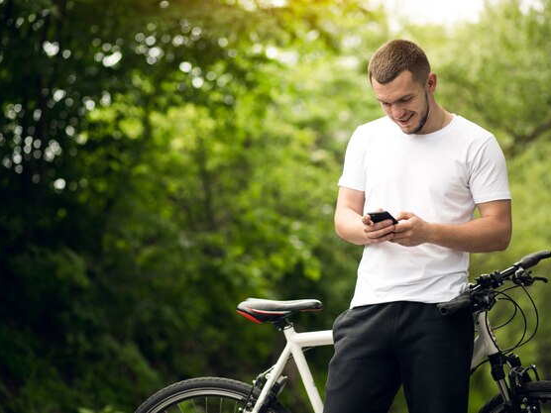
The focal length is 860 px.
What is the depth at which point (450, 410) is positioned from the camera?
9.21ft

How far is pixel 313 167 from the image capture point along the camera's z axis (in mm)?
15523

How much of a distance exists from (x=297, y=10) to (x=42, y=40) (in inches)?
104

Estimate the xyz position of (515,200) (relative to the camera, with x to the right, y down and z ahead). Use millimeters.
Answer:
(4790, -119, 17182)

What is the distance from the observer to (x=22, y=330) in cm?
770

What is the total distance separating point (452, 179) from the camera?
9.36 feet

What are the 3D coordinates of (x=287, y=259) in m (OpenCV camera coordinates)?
(0.17, 0.74, 11.97)

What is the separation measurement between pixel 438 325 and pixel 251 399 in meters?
0.81

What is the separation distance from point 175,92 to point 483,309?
6.97 meters

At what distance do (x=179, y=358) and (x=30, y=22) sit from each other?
539 centimetres

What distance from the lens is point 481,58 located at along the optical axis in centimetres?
1382

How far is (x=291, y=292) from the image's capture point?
15.3m

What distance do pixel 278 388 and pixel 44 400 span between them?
4.37m

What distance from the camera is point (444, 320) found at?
9.25 ft

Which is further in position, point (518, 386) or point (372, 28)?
point (372, 28)

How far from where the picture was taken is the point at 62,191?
26.9ft

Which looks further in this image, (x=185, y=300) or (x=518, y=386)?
(x=185, y=300)

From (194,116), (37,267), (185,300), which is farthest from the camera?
(194,116)

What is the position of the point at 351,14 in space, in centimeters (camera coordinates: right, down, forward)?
(79, -199, 894)

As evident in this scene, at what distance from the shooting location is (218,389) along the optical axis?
328 cm

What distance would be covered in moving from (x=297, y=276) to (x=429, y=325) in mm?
12793

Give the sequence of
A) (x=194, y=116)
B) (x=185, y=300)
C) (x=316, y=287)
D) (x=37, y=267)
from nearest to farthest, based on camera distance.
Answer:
1. (x=37, y=267)
2. (x=185, y=300)
3. (x=194, y=116)
4. (x=316, y=287)

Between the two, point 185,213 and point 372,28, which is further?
point 372,28
